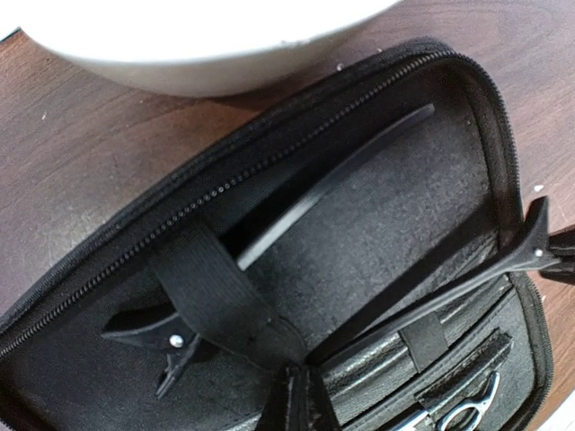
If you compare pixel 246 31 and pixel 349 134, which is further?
pixel 349 134

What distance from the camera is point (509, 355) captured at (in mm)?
124

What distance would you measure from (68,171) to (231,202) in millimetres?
73

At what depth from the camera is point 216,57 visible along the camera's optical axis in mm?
44

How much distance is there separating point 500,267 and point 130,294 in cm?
13.0

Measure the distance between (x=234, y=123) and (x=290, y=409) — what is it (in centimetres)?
9.6

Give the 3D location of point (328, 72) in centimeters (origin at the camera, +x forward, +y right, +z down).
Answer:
(11.0, 1.3, -6.1)

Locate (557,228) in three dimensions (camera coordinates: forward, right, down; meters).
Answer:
(0.131, 0.153, 0.002)

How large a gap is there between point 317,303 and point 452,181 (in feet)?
0.241

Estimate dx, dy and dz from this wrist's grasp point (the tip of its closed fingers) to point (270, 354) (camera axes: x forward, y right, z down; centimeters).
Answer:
(0.1, -0.9, -1.0)

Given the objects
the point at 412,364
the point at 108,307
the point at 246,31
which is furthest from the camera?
the point at 412,364

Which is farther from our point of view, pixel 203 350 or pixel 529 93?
pixel 529 93

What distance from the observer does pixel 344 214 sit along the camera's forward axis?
0.348 feet

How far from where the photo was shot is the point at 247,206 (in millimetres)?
98

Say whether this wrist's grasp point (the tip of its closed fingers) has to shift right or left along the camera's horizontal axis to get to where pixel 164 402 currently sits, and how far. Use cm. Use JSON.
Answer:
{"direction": "left", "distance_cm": 5.5}

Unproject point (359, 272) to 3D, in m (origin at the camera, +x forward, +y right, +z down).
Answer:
(0.110, 0.024, 0.018)

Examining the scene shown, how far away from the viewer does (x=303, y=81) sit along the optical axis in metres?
0.109

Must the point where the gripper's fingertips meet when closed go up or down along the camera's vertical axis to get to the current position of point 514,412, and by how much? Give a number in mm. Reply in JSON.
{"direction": "down", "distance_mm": 65}

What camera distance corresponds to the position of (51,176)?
0.318ft

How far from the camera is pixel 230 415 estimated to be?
0.107 m

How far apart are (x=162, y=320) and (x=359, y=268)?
7.3 centimetres

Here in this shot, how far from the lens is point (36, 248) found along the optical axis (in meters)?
0.097

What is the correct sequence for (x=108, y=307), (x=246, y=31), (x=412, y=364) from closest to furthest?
(x=246, y=31), (x=108, y=307), (x=412, y=364)

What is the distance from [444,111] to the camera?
10.6 centimetres

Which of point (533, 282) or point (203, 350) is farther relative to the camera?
point (533, 282)

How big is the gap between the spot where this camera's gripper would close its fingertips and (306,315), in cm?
2.5

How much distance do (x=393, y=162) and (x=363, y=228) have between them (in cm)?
2.7
